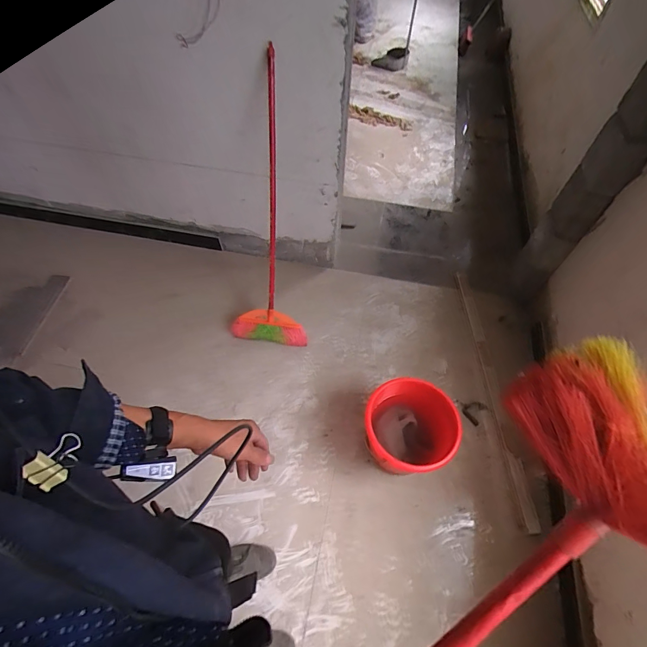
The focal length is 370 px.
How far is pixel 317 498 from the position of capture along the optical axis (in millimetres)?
1291

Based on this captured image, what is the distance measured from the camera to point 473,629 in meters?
0.371

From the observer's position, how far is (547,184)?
1.889 meters

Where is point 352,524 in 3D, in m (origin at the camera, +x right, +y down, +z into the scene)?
(0.099, 0.687, 1.247)

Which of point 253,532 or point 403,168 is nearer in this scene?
point 253,532

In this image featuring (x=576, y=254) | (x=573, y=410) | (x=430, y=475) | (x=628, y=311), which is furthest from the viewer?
(x=576, y=254)

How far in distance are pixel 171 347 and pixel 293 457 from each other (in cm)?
75.9

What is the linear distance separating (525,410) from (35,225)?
243.9cm

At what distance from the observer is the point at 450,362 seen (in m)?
1.682

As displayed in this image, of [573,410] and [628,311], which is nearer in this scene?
[573,410]

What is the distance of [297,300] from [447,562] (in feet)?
3.850

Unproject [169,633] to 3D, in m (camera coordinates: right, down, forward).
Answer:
(-0.134, 0.269, 0.317)

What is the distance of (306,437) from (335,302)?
668 mm

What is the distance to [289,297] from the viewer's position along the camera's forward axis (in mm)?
1742

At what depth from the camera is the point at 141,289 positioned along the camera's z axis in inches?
75.43

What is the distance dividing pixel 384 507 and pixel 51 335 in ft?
5.329

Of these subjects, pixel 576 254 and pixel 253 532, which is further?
pixel 576 254

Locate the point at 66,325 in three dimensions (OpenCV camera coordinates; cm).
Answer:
(-122.3, 1.2, 173.7)

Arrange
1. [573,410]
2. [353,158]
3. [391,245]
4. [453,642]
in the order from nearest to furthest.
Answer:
[573,410], [453,642], [391,245], [353,158]

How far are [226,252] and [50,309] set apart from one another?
2.788ft

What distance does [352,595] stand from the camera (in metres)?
1.138

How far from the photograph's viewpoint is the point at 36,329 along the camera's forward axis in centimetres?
170.7

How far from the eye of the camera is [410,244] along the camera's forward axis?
2.070 meters
